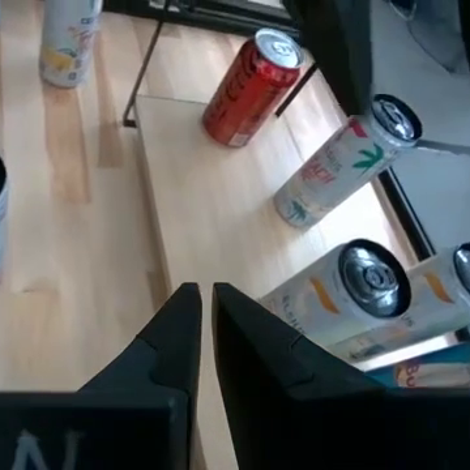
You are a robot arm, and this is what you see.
[request] A tool is carried from the silver-topped can at column 346, row 298 straight over to the carried can at column 264, row 71. Does it head left or right in the picture?
[reply] left
[request] Panning a tight window horizontally from the silver-topped can at column 346, row 298 toward the carried can at column 264, row 71: is that a pan to the right or left?
[reply] left
[request] With a gradient filter shading the lower part of the frame, which of the carried can at column 264, row 71 or the silver-topped can at column 346, row 298 receives heavier shading?
[reply] the silver-topped can
[request] Suppose the image is rotated 180 degrees. Which of the carried can at column 264, row 71 or the silver-topped can at column 346, row 298 would end up nearer the top edge?
[reply] the silver-topped can
[request] Does reaching the carried can at column 264, row 71 with the camera take a longer move than reaching the silver-topped can at column 346, row 298?
[reply] yes
